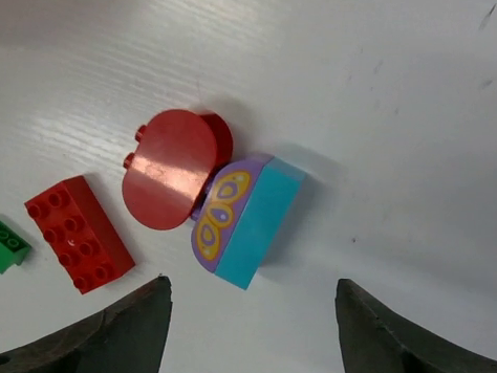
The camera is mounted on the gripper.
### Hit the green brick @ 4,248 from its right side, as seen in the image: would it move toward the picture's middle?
No

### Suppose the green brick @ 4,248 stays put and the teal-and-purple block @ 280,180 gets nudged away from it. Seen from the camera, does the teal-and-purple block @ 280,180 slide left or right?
Right

